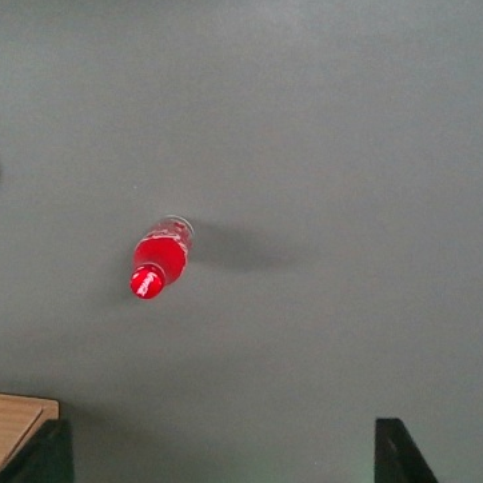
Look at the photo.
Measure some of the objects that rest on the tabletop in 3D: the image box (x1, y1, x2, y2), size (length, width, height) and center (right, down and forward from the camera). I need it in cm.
red bottle: [131, 216, 193, 299], [4.9, 4.2, 17.6], [-7.5, 0.6, 52.4] cm

